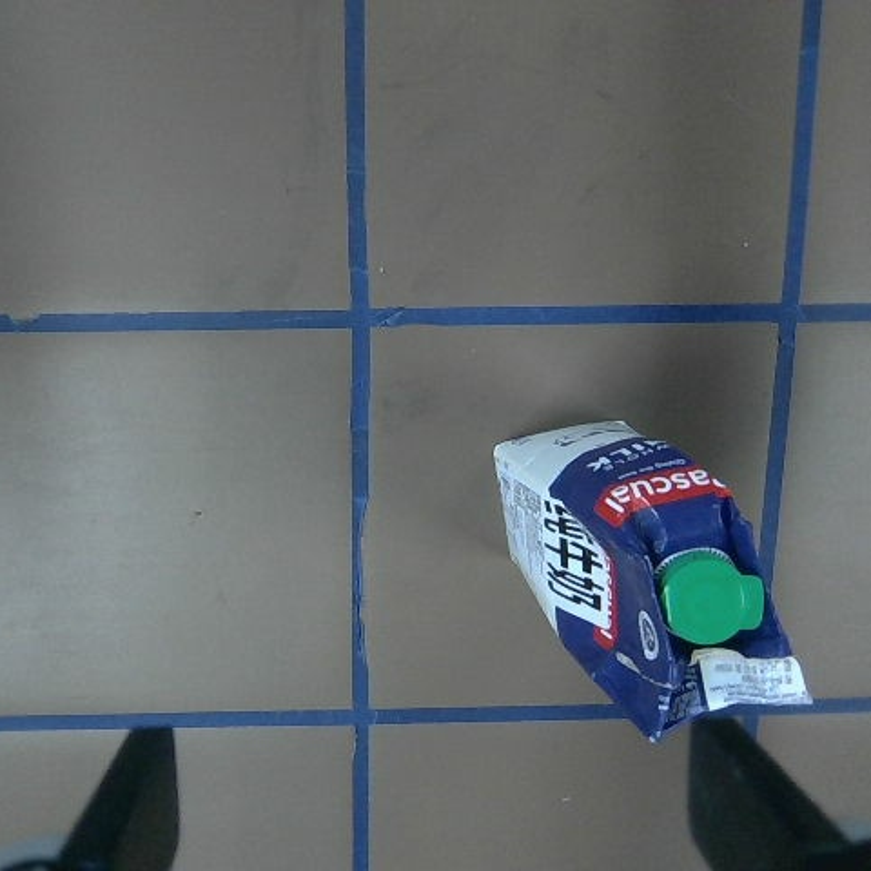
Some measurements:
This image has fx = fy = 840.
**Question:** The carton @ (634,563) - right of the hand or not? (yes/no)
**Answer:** Yes

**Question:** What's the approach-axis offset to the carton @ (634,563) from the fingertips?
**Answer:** Approx. 143 mm.

